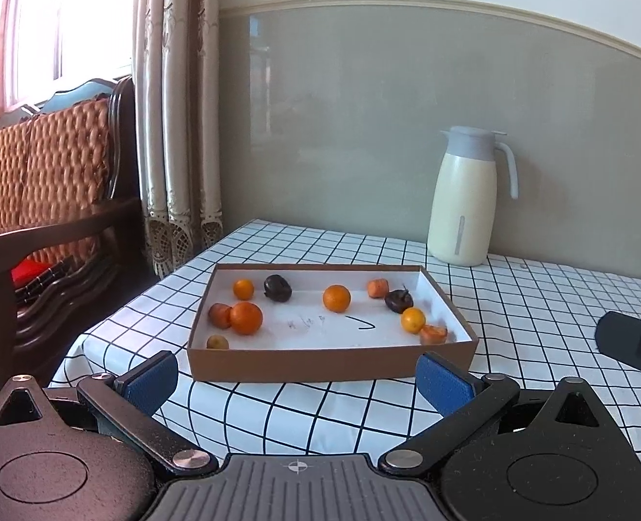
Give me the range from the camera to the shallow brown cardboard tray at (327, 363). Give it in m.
0.38 meters
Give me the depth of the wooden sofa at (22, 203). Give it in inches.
36 inches
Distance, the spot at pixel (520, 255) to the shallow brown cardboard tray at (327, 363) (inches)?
24 inches
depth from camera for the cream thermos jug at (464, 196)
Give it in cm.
65 centimeters
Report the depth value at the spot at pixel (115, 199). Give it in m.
0.82 meters
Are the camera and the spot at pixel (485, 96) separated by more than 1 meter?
no
